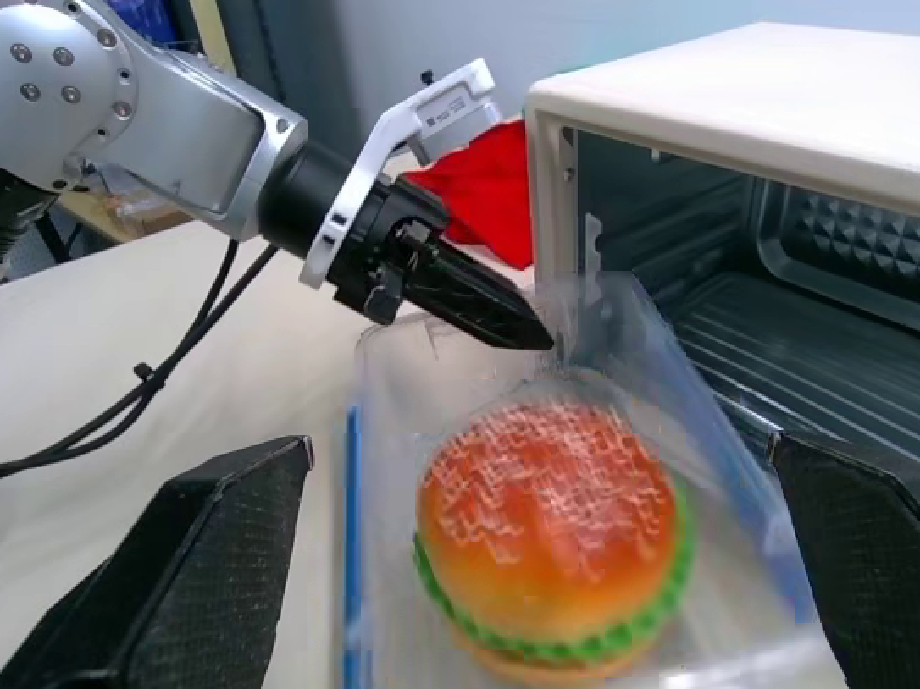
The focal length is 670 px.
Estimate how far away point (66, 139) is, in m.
0.234
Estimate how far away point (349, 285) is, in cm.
28.8
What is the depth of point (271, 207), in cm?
27.2
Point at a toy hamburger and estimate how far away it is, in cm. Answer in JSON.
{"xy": [554, 540], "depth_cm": 20.5}
